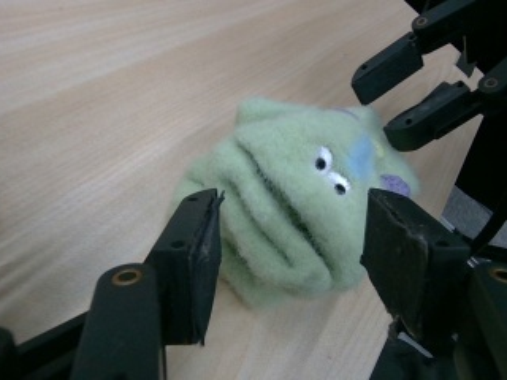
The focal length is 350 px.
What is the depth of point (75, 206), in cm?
13.5
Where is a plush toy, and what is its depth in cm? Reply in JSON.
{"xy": [301, 159], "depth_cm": 12.7}
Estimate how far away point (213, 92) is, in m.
0.20
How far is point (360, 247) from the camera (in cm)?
11.5
